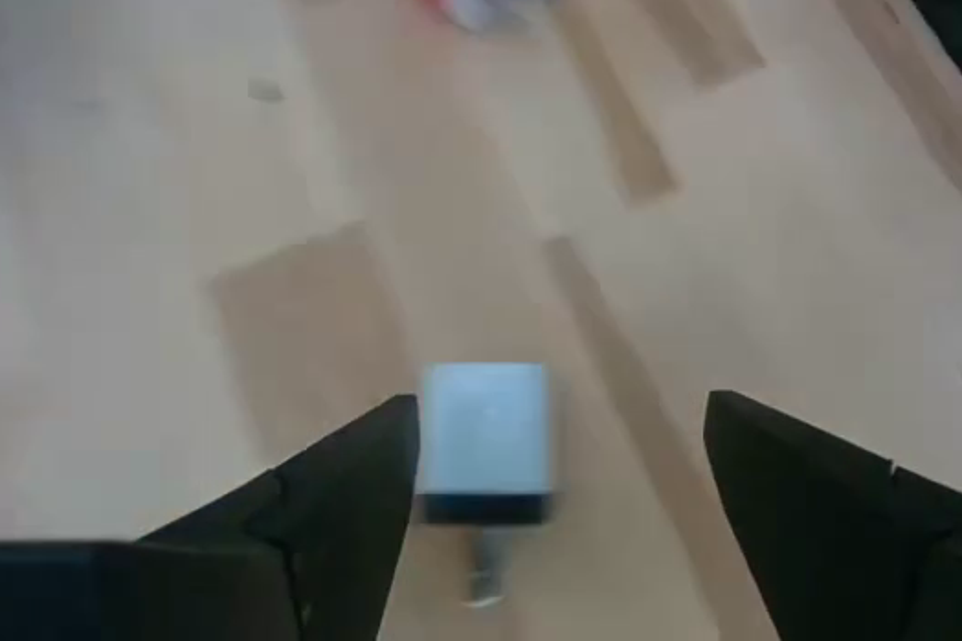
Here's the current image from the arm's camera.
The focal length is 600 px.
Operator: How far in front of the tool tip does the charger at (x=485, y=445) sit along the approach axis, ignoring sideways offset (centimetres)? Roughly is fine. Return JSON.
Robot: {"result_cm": 2}
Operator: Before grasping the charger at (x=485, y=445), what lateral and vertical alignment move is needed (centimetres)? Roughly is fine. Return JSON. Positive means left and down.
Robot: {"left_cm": 2, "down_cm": 2}
